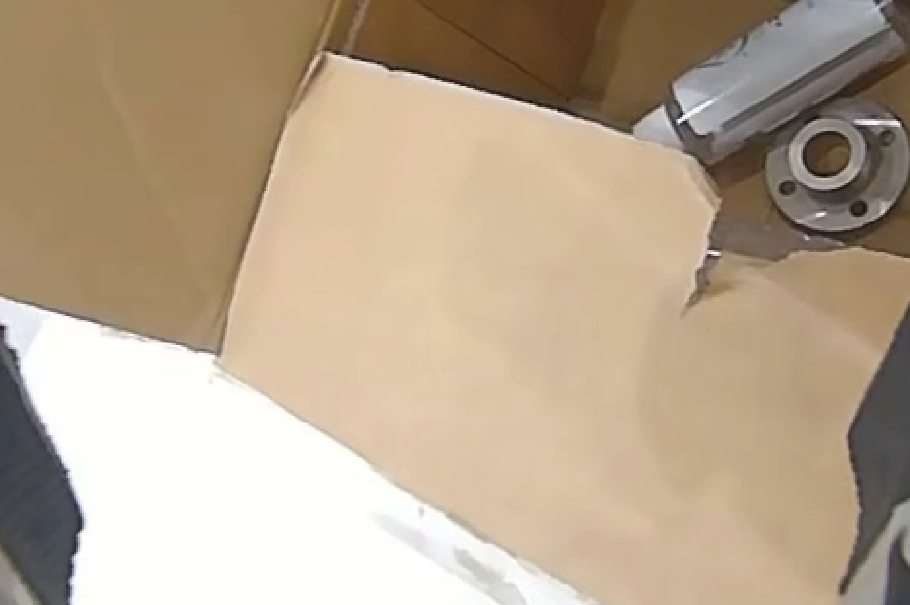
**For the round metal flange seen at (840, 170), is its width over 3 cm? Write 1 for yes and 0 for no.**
1

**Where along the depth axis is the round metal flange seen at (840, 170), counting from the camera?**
37.2 cm

